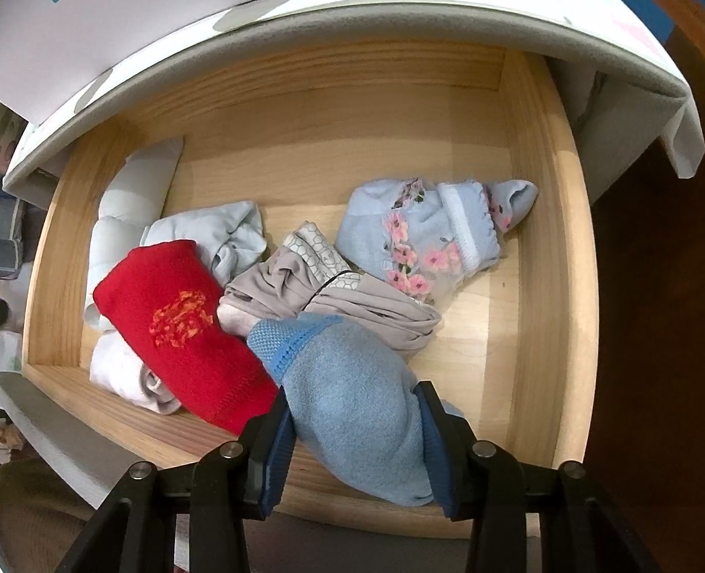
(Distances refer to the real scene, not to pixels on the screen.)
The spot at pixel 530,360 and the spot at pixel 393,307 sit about 75 mm from each other.
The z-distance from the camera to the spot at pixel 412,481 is 90 mm.
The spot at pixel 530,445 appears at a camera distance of 114 mm.
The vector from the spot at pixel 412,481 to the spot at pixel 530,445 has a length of 66 mm.
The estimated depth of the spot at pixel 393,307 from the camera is 147 mm.
